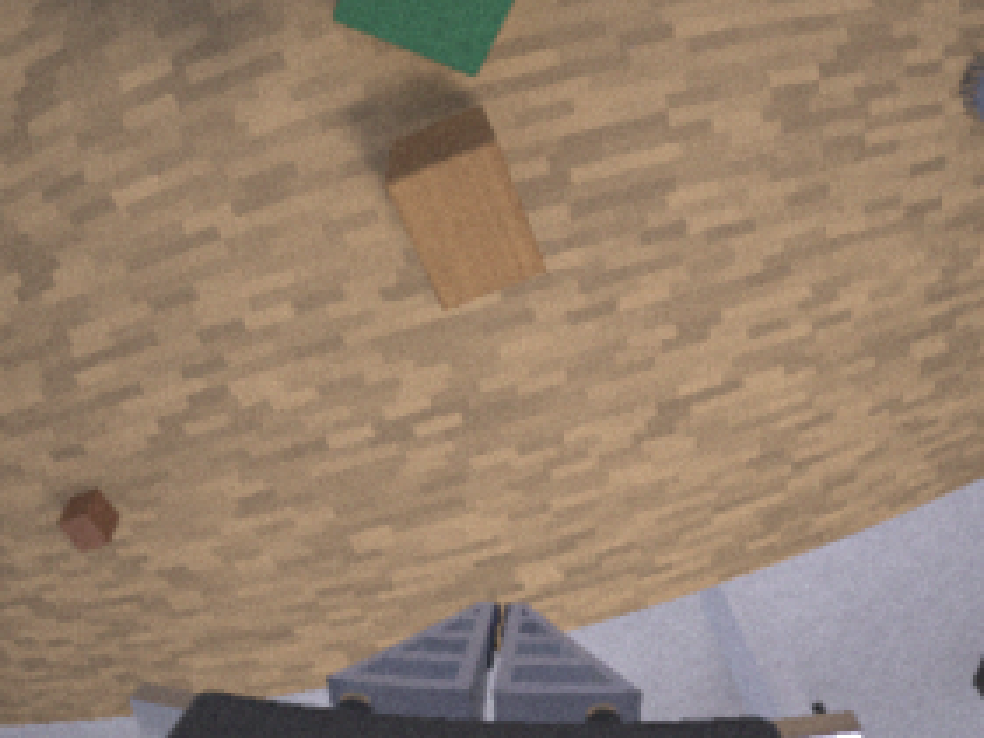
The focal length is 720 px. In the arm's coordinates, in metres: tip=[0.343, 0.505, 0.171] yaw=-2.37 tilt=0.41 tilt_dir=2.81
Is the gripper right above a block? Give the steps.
Block: pixel (460, 208)
Going straight down, the gripper lands at: (448, 242)
Error right in the picture ≈ 0.006 m
Error up in the picture ≈ 0.015 m
Picture right, in the arm's axes = (cos(yaw), sin(yaw)) = (cos(-2.37), sin(-2.37)) = (-0.717, -0.697)
Picture up, in the arm's axes = (-sin(yaw), cos(yaw)) = (0.697, -0.717)
Move = error right × picture right + error up × picture up = 0.006 × (-0.717, -0.697) + 0.015 × (0.697, -0.717) = (0.006, -0.015) m
New position = tip + move = (0.343, 0.505) + (0.006, -0.015) = (0.349, 0.490) m
Distance to move = √(0.006² + (-0.015)²) = 0.016 m
Lined up (within 0.02 m)? 0.016 < 0.02, so yes
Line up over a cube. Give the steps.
Cube: pixel (89, 519)
Going straight down, the gripper lands at: (448, 242)
Error right in the picture ≈ -0.260 m
Error up in the picture ≈ -0.194 m
Picture right, in the arm's axes = (cos(yaw), sin(yaw)) = (cos(-2.37), sin(-2.37)) = (-0.717, -0.697)
Picture up, in the arm's axes = (-sin(yaw), cos(yaw)) = (0.697, -0.717)
Move = error right × picture right + error up × picture up = -0.260 × (-0.717, -0.697) + (-0.194) × (0.697, -0.717) = (0.051, 0.320) m
New position = tip + move = (0.343, 0.505) + (0.051, 0.320) = (0.394, 0.825) m
Distance to move = √(0.051² + 0.320²) = 0.324 m
Lined up before the move (within 0.02 m)? 0.324 ≥ 0.02, so no
